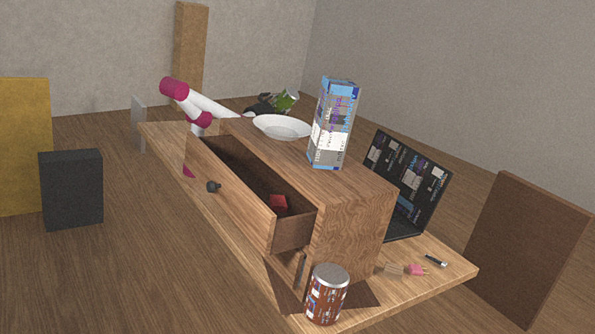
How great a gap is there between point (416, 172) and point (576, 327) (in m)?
1.741

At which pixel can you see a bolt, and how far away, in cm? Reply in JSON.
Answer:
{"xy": [437, 261], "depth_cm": 110.8}

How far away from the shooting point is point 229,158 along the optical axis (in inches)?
44.80

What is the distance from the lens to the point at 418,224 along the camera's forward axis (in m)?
1.240

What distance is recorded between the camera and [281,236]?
31.41 inches

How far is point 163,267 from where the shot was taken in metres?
2.078

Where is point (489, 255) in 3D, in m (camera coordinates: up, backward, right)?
(-0.480, -2.258, 1.042)

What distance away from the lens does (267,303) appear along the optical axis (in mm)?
1986

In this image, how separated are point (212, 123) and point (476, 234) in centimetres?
156.5

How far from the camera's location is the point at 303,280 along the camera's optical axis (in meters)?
0.874

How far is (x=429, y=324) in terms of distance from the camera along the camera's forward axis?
6.777 feet

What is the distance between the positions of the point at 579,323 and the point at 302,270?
7.137 ft

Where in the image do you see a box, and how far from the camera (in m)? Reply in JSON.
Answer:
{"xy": [333, 122], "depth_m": 0.887}

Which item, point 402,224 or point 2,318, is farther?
point 2,318

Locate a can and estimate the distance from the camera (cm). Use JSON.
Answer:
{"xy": [326, 294], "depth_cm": 80.1}

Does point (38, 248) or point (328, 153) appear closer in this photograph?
point (328, 153)

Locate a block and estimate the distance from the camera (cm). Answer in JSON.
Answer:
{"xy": [392, 272], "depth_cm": 101.2}

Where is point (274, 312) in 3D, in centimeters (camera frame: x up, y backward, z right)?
(-68.0, -194.6, -10.7)

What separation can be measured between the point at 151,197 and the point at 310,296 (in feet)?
6.674

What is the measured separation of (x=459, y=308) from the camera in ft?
7.269

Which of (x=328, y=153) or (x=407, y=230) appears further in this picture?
(x=407, y=230)
